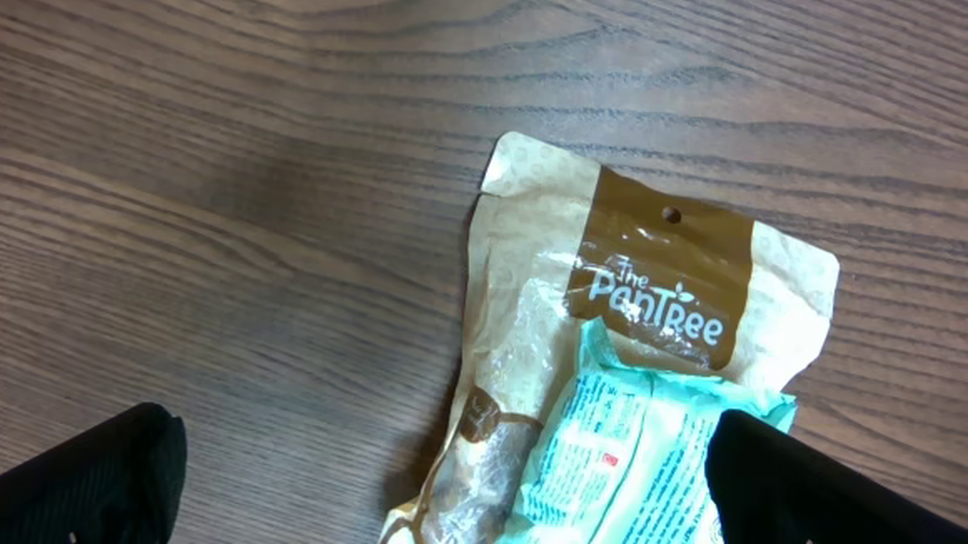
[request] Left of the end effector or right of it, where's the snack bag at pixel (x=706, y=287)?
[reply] Relative to the end effector, the snack bag at pixel (x=706, y=287) falls on the right.
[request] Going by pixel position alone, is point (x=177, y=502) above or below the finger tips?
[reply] In the frame, point (x=177, y=502) is below the finger tips.
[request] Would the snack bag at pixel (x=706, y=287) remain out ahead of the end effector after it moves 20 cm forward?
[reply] No.
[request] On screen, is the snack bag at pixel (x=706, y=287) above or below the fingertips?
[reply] In the 2D image, the snack bag at pixel (x=706, y=287) is above the fingertips.
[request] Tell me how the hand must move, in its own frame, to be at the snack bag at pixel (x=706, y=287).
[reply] Using the gripper's own axes, the move from the fingertips to the snack bag at pixel (x=706, y=287) is 10.6 cm to the right, 3.5 cm down and 11.1 cm forward.
